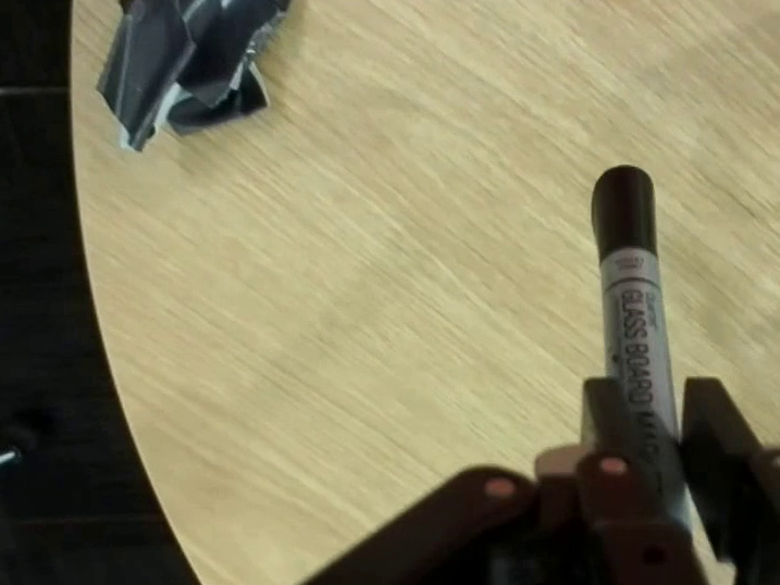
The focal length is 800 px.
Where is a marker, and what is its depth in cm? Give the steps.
Location: (622, 196)
Opposite edges: (605, 350), (667, 343)
Apparent size = √((667 − 605)² + (350 − 343)²) = 62 px
True size ≈ 1.4 cm
Distance = focal length × true size ÷ apparent size = 800 × 1.4 ÷ 62 = 18.1 cm
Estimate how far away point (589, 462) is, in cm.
13.0
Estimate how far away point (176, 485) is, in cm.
39.6
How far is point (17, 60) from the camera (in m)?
1.091
